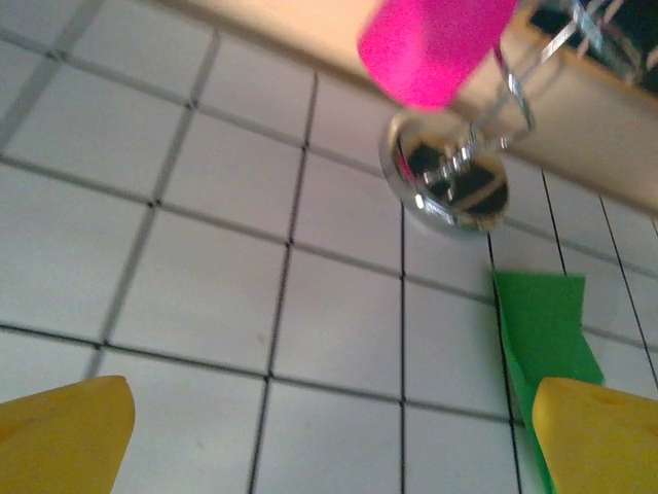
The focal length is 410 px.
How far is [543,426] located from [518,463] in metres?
0.263

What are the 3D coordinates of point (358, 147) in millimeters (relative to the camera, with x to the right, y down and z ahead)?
(30, -96, 386)

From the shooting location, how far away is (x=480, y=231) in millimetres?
389

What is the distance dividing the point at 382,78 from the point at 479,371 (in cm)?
23.6

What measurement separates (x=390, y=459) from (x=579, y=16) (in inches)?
11.17

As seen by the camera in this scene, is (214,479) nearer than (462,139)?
Yes

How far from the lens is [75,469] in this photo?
0.074 m

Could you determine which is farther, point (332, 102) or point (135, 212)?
point (332, 102)

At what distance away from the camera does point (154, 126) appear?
0.308 meters

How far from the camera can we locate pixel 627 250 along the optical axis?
0.497 metres

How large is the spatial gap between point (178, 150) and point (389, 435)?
255 mm

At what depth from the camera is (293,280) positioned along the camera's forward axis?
29.7 centimetres

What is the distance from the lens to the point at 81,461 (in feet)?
0.250

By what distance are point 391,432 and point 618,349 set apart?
0.285 metres

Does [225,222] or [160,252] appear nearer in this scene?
[160,252]

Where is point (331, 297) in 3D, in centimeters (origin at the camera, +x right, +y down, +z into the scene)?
(0.3, 3.6, 30.3)

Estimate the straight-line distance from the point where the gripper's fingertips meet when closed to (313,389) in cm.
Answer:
18.4

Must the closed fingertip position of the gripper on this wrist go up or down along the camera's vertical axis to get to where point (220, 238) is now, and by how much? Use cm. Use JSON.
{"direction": "up", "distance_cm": 4.2}

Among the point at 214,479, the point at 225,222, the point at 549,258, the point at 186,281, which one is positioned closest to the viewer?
the point at 214,479

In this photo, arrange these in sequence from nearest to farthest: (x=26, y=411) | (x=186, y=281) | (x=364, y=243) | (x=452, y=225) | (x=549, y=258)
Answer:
(x=26, y=411) < (x=186, y=281) < (x=364, y=243) < (x=452, y=225) < (x=549, y=258)

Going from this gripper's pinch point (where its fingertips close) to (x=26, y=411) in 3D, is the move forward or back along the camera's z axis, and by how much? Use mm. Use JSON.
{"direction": "back", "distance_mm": 20}

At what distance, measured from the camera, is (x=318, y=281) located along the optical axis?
0.305 metres

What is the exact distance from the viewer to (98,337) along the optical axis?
23.2 cm

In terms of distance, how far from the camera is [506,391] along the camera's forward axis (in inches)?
12.96

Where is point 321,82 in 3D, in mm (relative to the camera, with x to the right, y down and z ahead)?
(-6, -166, 406)

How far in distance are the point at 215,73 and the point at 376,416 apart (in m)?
0.309

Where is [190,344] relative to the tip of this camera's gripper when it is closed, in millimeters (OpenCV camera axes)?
(-86, 24, 156)
